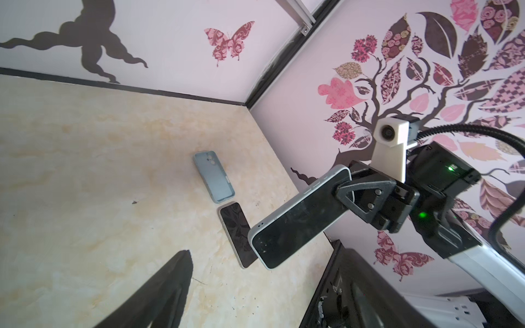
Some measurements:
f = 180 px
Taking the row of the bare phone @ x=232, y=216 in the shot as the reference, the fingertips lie below it.
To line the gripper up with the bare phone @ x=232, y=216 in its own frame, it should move 85mm to the left and 266mm down.
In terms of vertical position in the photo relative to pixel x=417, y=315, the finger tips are further up.
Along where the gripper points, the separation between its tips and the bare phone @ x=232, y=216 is 307mm.
